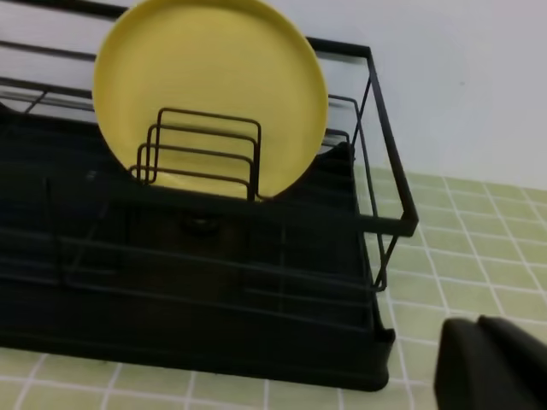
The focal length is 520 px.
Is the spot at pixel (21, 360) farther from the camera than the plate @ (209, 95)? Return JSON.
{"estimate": false}
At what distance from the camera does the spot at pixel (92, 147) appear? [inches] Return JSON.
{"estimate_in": 21.6}
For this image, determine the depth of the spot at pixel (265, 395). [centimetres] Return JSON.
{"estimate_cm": 35.1}
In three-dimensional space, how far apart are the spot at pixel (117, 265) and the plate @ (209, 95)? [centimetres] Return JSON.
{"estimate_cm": 16.5}
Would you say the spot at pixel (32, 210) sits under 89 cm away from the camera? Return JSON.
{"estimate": true}
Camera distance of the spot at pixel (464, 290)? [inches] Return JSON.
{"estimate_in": 18.8}
